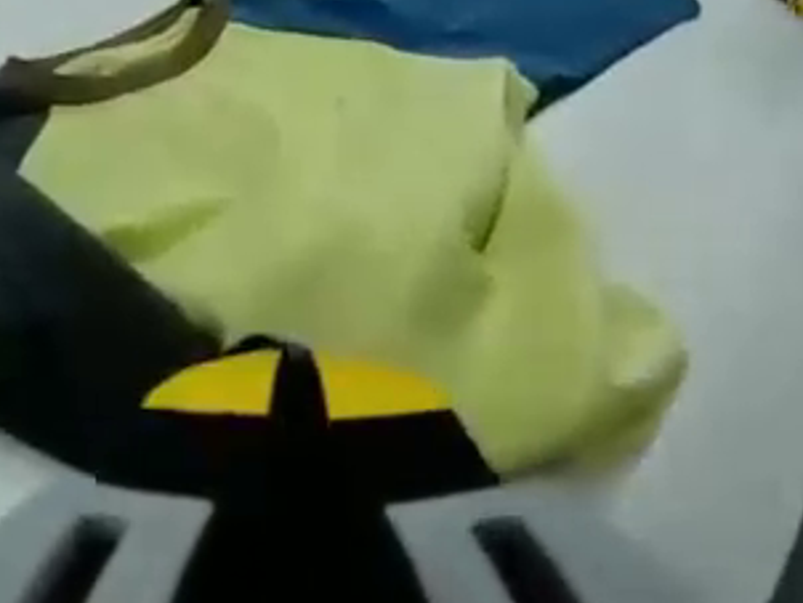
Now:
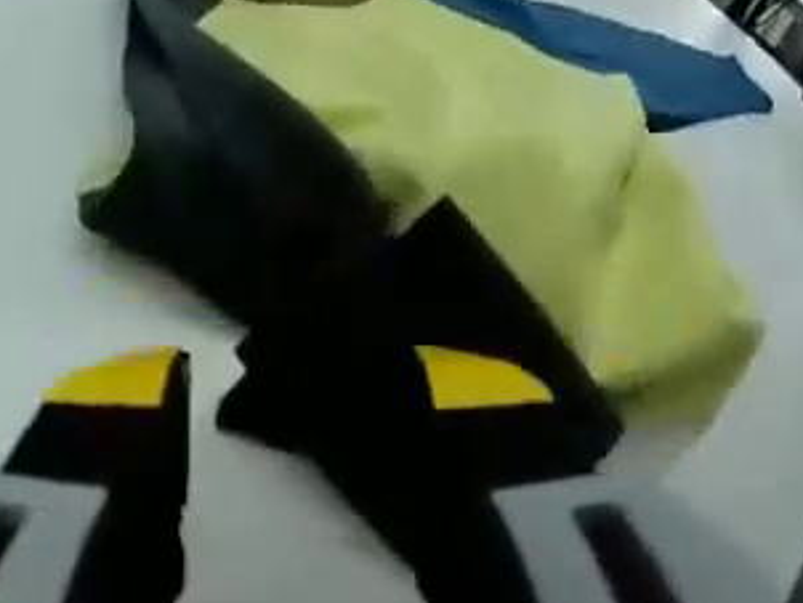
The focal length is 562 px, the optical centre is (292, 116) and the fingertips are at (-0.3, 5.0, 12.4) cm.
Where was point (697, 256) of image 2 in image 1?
[580, 300]
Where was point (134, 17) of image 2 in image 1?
out of view
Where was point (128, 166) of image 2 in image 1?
out of view
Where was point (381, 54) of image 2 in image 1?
[218, 123]
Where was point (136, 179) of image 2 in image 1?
out of view
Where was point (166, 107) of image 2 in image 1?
out of view
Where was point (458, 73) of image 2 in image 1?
[302, 121]
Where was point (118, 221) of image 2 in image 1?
out of view
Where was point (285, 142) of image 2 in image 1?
[89, 296]
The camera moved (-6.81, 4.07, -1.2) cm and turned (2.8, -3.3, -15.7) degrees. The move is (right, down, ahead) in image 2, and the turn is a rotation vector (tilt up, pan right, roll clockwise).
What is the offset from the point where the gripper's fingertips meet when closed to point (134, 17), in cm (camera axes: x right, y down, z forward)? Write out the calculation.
Same point in image 1: out of view, so can't triangulate
Estimated depth ~ 24.5 cm
Right of the camera ~ -7.2 cm
Down from the camera ~ -4.5 cm
From the fingertips = (right, down, depth) - fingertips = (-7.2, -4.5, 24.5) - (-0.3, 5.0, 12.4) = (-6.9, -9.5, 12.1) cm
If I closed now, would that point be between the fingertips? no
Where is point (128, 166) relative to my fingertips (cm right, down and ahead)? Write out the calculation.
Same point in image 1: out of view, so can't triangulate
Estimated depth ~ 15.9 cm
Right of the camera ~ -4.8 cm
Down from the camera ~ 1.4 cm
From the fingertips = (right, down, depth) - fingertips = (-4.8, 1.4, 15.9) - (-0.3, 5.0, 12.4) = (-4.5, -3.6, 3.5) cm
If I closed now, would that point be between the fingertips? no
